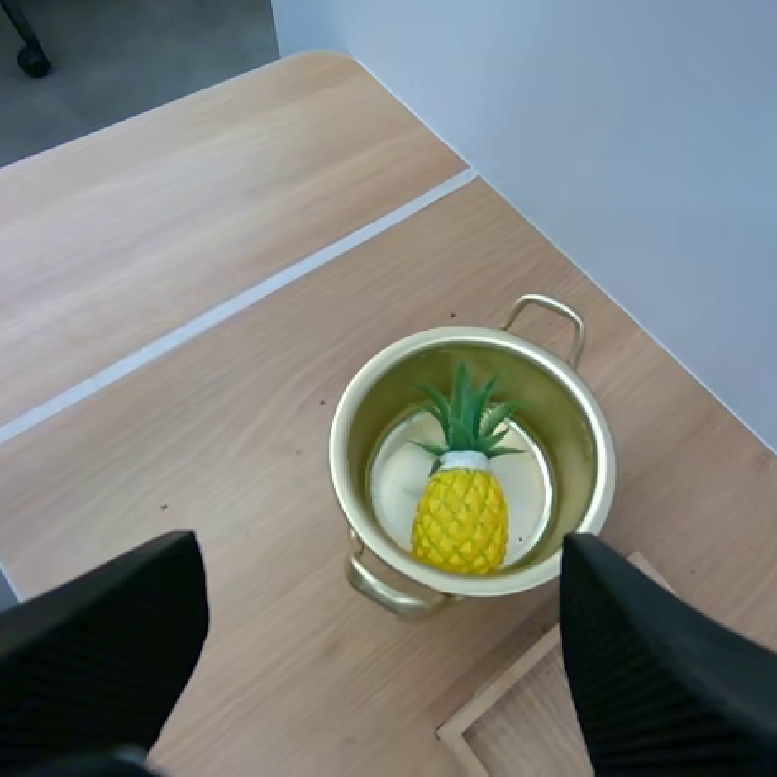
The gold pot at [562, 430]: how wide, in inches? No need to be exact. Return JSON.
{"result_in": 6}
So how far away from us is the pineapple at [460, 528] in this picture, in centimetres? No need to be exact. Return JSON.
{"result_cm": 36}
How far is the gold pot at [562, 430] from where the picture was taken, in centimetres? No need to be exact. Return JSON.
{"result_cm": 41}
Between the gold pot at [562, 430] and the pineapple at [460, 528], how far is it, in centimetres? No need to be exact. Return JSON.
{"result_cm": 10}
